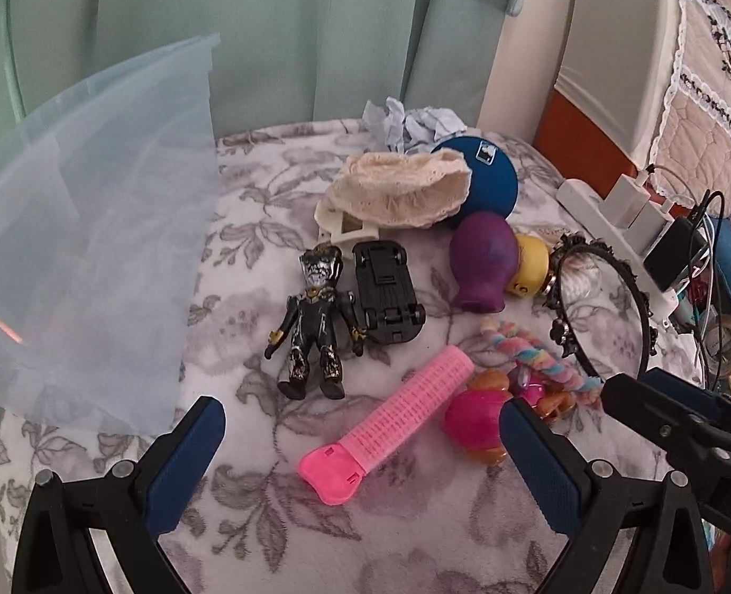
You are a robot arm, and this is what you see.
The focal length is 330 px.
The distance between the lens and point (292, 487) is 14.2 cm.
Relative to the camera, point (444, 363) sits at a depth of 16.7 cm.
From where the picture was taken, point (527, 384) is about 15.5 cm away.
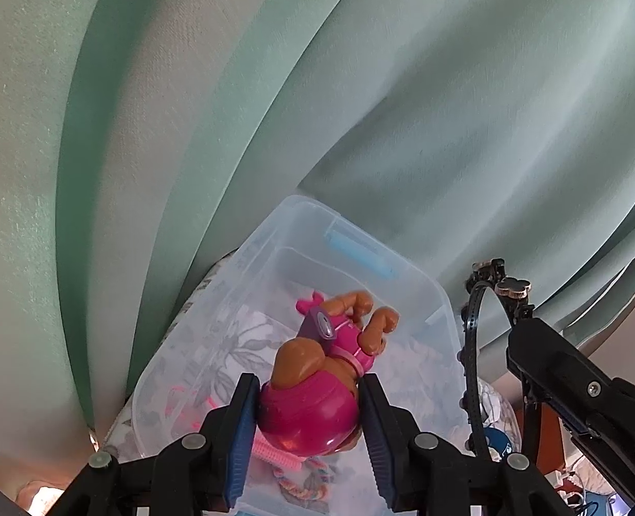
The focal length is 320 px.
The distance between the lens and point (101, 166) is 15.7 cm.
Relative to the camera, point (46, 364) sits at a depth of 17.4 cm.
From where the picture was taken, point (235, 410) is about 8.4 cm away.
